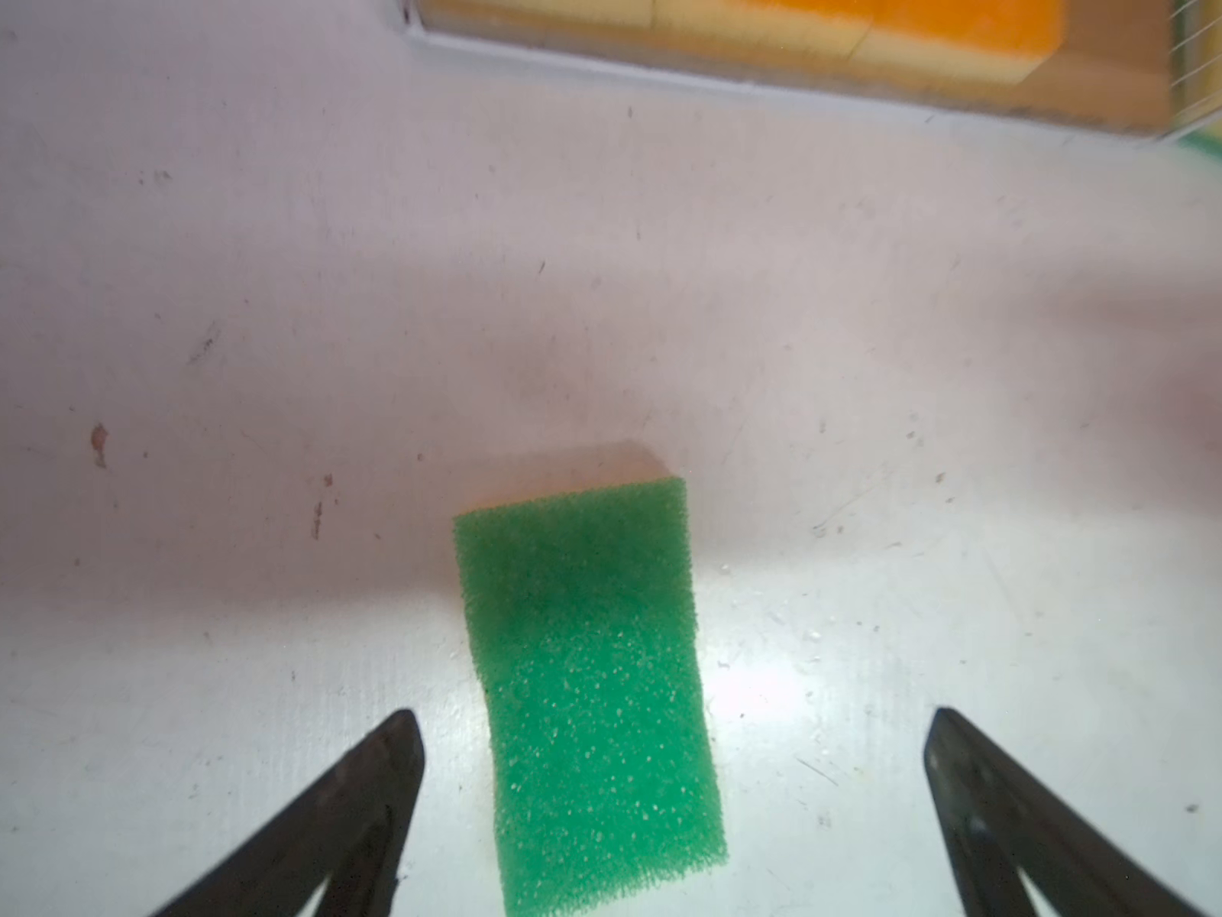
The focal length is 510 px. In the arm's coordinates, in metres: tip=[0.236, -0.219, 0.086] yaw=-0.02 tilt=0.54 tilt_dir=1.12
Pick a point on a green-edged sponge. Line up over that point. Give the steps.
Green-edged sponge: at (573, 565)
Spot straight below the gripper: (613, 633)
Offset right in the picture ≈ -0.012 m
Offset up in the picture ≈ 0.020 m
Picture right, in the arm's axes = (cos(yaw), sin(yaw)) = (cos(-0.02), sin(-0.02)) = (1.000, -0.020)
Picture up, in the arm's axes = (-sin(yaw), cos(yaw)) = (0.020, 1.000)
Move = offset right * picture right + offset up * picture up = -0.012 * (1.000, -0.020) + 0.020 * (0.020, 1.000) = (-0.012, 0.020) m
Target = tip + move = (0.236, -0.219) + (-0.012, 0.020) = (0.224, -0.199) m
Distance to move = sqrt((-0.012)^2 + 0.020^2) = 0.023 m
Lined up already (within 0.02 m)? 0.023 >= 0.02, so no
